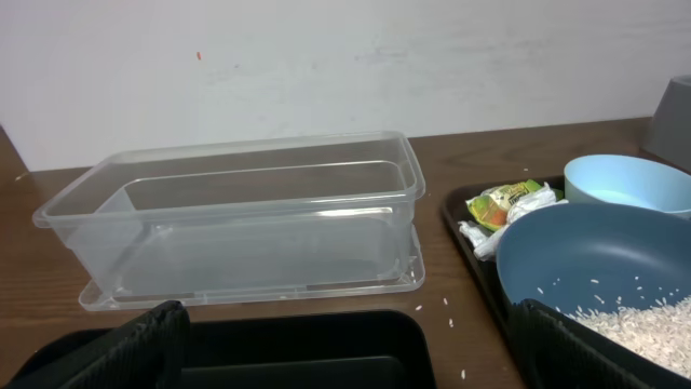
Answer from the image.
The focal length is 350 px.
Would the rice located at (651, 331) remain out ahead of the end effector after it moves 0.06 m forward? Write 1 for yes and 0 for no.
1

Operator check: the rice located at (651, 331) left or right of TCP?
Right.

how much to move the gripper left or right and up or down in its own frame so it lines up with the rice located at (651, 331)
Right by 0.223 m and down by 0.129 m.

